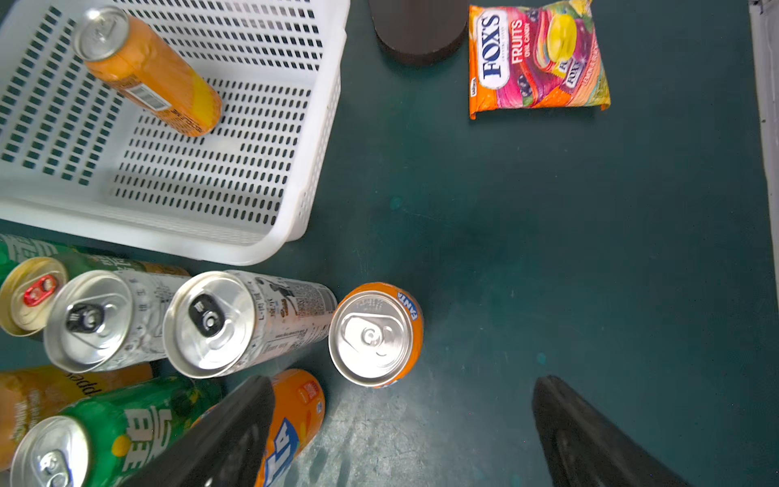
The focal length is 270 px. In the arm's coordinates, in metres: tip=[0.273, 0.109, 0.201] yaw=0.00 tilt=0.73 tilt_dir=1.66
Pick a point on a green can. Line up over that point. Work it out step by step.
Green can: at (87, 447)
Spot straight below the gripper: (408, 359)
Error right in the picture ≈ -0.205 m
Error up in the picture ≈ -0.051 m
Picture right, in the arm's axes = (cos(yaw), sin(yaw)) = (cos(0.00), sin(0.00)) = (1.000, 0.000)
Picture up, in the arm's axes = (-sin(yaw), cos(yaw)) = (0.000, 1.000)
Move = error right * picture right + error up * picture up = -0.205 * (1.000, 0.000) + (-0.051) * (0.000, 1.000) = (-0.205, -0.051) m
Target = tip + move = (0.273, 0.109) + (-0.205, -0.051) = (0.068, 0.058) m
Length of the move = sqrt((-0.205)^2 + (-0.051)^2) = 0.211 m
Already lined up (within 0.02 m)? 0.211 >= 0.02, so no
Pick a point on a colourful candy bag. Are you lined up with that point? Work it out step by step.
Colourful candy bag: at (536, 66)
Spot straight below the gripper: (408, 359)
Error right in the picture ≈ 0.142 m
Error up in the picture ≈ 0.278 m
Picture right, in the arm's axes = (cos(yaw), sin(yaw)) = (cos(0.00), sin(0.00)) = (1.000, 0.000)
Picture up, in the arm's axes = (-sin(yaw), cos(yaw)) = (0.000, 1.000)
Move = error right * picture right + error up * picture up = 0.142 * (1.000, 0.000) + 0.278 * (0.000, 1.000) = (0.142, 0.278) m
Target = tip + move = (0.273, 0.109) + (0.142, 0.278) = (0.415, 0.387) m
Length of the move = sqrt(0.142^2 + 0.278^2) = 0.312 m
Lined up (within 0.02 m)? 0.312 >= 0.02, so no
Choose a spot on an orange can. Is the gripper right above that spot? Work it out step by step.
Orange can: at (125, 54)
Spot straight below the gripper: (408, 359)
Error right in the picture ≈ -0.251 m
Error up in the picture ≈ 0.235 m
Picture right, in the arm's axes = (cos(yaw), sin(yaw)) = (cos(0.00), sin(0.00)) = (1.000, 0.000)
Picture up, in the arm's axes = (-sin(yaw), cos(yaw)) = (0.000, 1.000)
Move = error right * picture right + error up * picture up = -0.251 * (1.000, 0.000) + 0.235 * (0.000, 1.000) = (-0.251, 0.235) m
Target = tip + move = (0.273, 0.109) + (-0.251, 0.235) = (0.022, 0.344) m
Length of the move = sqrt((-0.251)^2 + 0.235^2) = 0.344 m
Lined up (within 0.02 m)? 0.344 >= 0.02, so no
